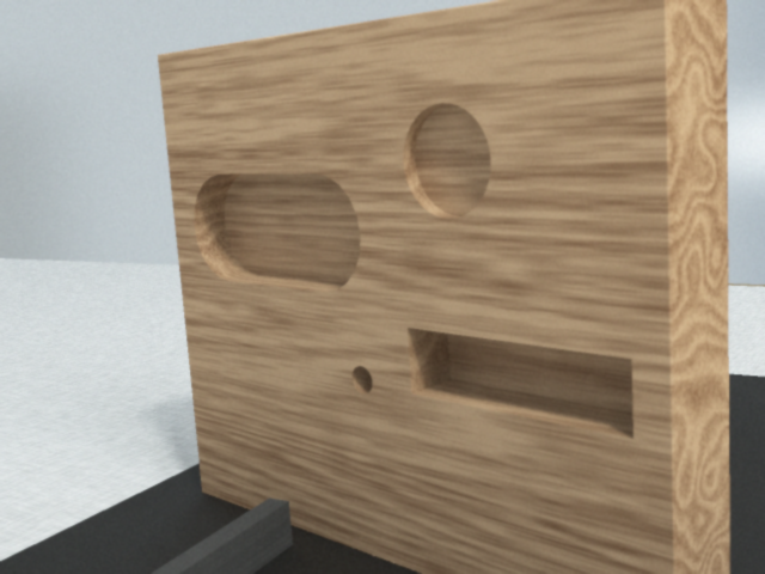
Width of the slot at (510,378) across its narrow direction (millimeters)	22 millimetres
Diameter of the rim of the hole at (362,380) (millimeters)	10 millimetres
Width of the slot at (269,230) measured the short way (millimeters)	41 millimetres
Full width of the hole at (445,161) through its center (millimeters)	34 millimetres
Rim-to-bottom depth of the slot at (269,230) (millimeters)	15 millimetres
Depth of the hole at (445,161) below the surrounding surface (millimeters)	6 millimetres
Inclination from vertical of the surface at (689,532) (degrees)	0°
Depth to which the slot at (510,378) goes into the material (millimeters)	20 millimetres
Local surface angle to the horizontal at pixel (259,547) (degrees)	90°
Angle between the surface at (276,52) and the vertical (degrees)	0°
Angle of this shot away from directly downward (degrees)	80°
